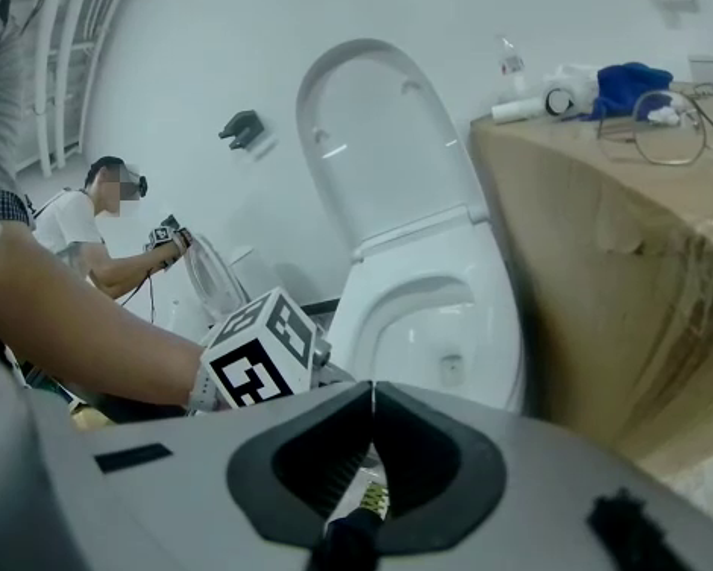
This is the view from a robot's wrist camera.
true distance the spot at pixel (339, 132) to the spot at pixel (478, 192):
37.9 centimeters.
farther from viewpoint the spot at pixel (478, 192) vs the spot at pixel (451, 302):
The spot at pixel (451, 302).
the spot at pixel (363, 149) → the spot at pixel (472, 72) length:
44.8 centimeters.
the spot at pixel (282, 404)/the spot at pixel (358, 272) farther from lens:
The spot at pixel (358, 272).
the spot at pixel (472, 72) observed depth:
47.0 centimeters.
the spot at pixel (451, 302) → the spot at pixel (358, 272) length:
25.3 centimeters.
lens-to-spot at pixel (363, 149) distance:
52.0 centimeters.
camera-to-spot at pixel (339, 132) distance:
51.6 centimeters.
